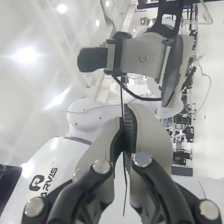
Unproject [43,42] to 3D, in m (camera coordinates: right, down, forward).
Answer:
(-1.647, -1.682, 4.358)

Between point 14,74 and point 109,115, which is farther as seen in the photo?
point 14,74

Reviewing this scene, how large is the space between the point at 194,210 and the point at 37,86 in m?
4.737

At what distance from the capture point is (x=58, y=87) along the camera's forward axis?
491.9 centimetres

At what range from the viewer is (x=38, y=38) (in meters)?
4.248

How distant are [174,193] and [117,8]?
7.469 m

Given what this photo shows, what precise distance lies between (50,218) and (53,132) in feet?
16.914

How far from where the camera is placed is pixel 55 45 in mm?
4649

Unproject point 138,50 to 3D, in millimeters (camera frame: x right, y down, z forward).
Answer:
(32, -70, 206)

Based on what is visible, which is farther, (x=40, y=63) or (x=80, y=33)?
(x=80, y=33)

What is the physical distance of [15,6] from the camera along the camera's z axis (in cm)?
367.3

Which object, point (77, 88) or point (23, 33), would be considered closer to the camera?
point (23, 33)

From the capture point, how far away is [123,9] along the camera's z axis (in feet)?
21.814

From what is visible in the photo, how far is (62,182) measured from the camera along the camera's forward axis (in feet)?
1.182

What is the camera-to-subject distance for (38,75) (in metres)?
4.368

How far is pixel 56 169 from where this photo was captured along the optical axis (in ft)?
1.229

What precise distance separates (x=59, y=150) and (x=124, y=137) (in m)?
0.335

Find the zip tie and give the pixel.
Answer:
[122,103]
